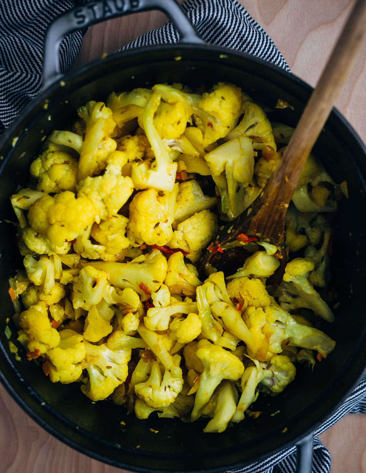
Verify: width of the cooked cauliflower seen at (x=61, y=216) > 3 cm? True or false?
true
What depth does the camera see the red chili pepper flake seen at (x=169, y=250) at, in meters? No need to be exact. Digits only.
0.39
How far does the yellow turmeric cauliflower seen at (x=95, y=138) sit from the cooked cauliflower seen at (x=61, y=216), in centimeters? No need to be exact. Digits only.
5
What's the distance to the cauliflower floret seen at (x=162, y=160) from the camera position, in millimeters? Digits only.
347
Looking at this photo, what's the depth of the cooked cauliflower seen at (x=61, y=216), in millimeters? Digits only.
335
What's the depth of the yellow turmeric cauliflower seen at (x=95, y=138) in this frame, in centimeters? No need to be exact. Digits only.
34
